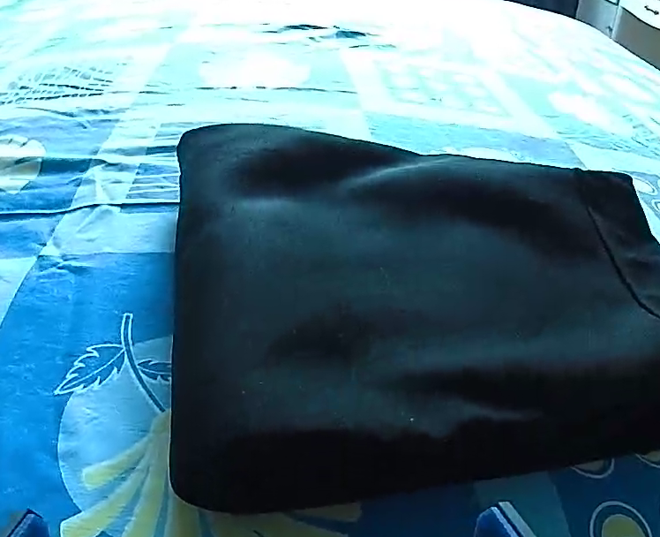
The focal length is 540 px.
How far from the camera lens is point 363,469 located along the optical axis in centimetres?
16.8

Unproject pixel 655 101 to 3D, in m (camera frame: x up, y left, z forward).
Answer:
(0.338, -0.617, 0.865)

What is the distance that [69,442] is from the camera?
19.5cm

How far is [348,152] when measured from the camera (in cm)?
30.3

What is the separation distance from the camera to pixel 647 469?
223 mm

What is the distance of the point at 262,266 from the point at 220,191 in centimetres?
5.9

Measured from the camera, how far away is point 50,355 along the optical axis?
231 millimetres

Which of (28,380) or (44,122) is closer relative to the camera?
(28,380)

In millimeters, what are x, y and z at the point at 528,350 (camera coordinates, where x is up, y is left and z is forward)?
(-30, -81, 209)

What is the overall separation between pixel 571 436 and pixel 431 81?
53.2cm

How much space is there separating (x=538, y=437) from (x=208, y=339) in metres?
0.129

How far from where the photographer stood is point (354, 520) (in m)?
0.186

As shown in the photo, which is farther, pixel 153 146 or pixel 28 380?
pixel 153 146

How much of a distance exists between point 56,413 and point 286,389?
110 mm

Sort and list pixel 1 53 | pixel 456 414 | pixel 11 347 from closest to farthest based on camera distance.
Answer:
pixel 456 414 → pixel 11 347 → pixel 1 53

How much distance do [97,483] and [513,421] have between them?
0.521 feet

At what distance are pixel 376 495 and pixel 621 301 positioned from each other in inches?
6.43

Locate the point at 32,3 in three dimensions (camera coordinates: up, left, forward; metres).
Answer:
(0.667, 0.671, 1.051)

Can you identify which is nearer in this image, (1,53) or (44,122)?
(44,122)

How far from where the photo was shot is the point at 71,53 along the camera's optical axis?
2.161 feet

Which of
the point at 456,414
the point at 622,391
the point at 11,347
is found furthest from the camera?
the point at 11,347

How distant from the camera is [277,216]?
245 mm

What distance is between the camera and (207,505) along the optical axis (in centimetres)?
17.1
